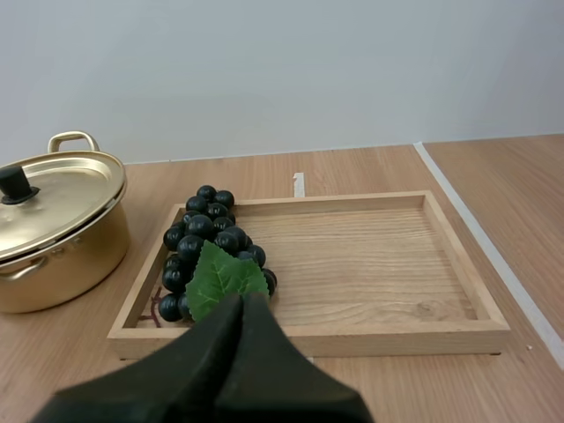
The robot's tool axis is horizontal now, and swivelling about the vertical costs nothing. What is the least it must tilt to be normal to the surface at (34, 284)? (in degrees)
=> 13
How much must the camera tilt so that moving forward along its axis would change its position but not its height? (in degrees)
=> 36
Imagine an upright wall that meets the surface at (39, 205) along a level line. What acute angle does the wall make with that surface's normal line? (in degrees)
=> 8
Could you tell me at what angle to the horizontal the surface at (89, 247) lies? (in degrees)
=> 77
